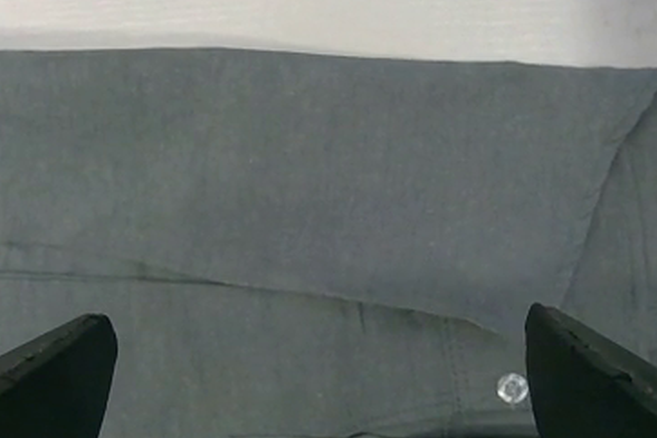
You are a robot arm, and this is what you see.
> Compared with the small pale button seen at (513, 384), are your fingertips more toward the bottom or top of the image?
Top
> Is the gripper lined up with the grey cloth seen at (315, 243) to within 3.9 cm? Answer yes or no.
No
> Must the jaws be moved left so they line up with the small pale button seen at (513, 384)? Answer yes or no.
No
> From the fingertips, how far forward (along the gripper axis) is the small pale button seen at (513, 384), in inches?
2.0 in
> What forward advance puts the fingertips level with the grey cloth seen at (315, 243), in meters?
0.099 m
